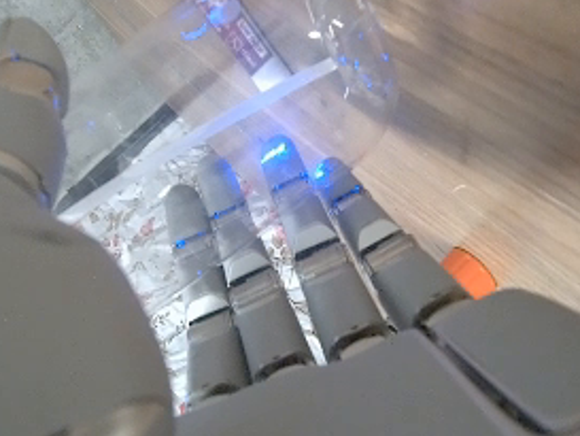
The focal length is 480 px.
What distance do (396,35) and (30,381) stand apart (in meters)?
0.149

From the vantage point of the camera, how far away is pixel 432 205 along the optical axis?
233 millimetres

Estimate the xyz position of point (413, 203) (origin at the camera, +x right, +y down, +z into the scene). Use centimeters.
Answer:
(6.3, -0.6, 25.2)

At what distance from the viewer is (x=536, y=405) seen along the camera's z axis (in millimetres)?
62

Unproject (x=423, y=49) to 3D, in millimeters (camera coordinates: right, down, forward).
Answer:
(42, -48, 157)

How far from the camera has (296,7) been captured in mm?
139

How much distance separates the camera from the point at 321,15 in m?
0.138

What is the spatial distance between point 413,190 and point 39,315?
0.211 meters

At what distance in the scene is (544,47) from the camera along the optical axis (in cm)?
11.8

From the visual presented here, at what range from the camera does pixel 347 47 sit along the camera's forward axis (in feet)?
0.453

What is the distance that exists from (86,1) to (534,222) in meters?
0.836

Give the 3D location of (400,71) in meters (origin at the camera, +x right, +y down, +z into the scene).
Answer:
(0.039, -0.047, 0.175)

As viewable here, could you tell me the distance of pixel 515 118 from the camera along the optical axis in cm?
14.3

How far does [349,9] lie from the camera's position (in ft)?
0.454

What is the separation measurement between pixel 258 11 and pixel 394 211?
167mm

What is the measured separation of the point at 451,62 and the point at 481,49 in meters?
0.015

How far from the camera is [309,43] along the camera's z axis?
13.9cm
